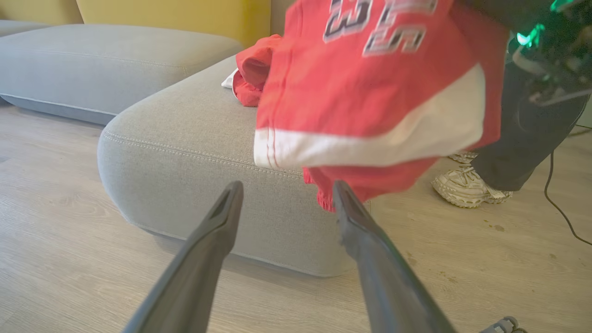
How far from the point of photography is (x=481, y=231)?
75.4cm

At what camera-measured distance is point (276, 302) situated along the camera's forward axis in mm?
523

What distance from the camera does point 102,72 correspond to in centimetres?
82.1

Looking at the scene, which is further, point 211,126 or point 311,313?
point 311,313

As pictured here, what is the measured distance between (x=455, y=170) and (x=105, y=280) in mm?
1167

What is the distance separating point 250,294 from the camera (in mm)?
532

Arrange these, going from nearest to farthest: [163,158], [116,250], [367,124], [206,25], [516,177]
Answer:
1. [367,124]
2. [163,158]
3. [116,250]
4. [516,177]
5. [206,25]

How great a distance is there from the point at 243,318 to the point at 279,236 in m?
0.236

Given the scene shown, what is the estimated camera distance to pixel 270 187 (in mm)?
375

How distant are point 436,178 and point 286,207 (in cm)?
76.9

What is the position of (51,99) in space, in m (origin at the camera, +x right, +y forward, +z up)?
(-1.062, 0.947, 0.267)

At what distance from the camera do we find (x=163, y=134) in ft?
1.371

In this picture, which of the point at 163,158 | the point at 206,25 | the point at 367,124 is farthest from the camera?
the point at 206,25

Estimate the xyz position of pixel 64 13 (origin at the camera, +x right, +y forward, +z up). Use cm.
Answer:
(-141.3, 130.5, 90.5)

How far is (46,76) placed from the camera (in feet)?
2.920

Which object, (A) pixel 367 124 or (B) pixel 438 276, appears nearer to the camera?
(A) pixel 367 124

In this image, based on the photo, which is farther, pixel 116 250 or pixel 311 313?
pixel 116 250

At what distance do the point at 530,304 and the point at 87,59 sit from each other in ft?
5.353

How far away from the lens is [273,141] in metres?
0.154

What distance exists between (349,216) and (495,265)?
0.863 m

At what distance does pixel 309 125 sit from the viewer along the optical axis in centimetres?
13.6

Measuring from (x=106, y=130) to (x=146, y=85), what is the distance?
0.458m

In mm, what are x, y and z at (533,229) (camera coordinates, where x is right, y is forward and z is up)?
(871, 782, -253)
